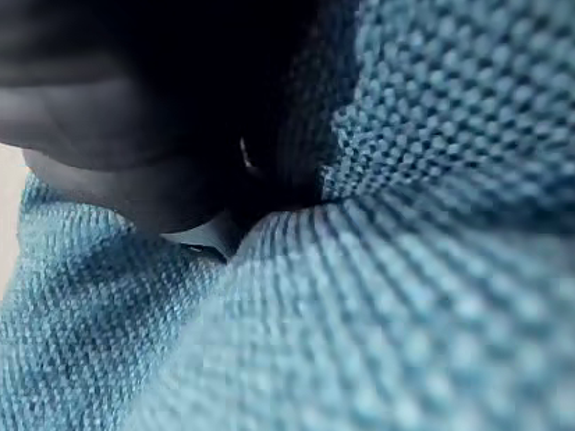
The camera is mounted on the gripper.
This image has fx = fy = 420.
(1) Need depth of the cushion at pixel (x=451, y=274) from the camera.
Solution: 46 mm
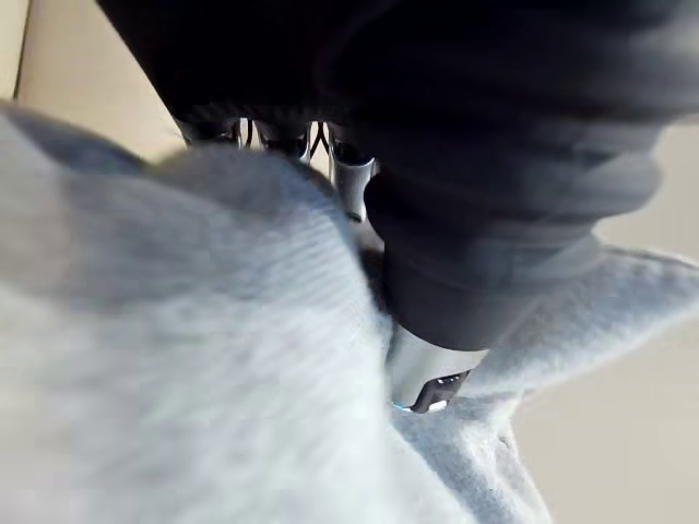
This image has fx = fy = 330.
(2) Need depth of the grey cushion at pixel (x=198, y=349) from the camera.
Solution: 44 mm
